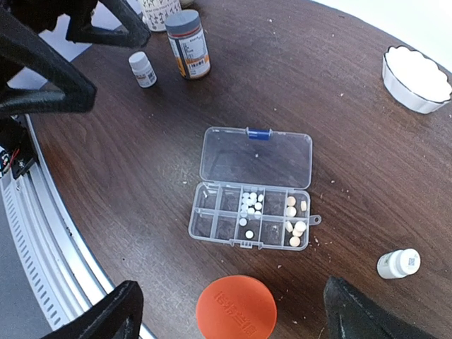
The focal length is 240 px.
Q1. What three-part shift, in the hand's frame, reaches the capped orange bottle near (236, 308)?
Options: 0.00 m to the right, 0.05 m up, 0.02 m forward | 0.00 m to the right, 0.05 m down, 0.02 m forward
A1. 0.00 m to the right, 0.05 m down, 0.02 m forward

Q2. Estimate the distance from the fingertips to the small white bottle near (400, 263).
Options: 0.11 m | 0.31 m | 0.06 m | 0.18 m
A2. 0.18 m

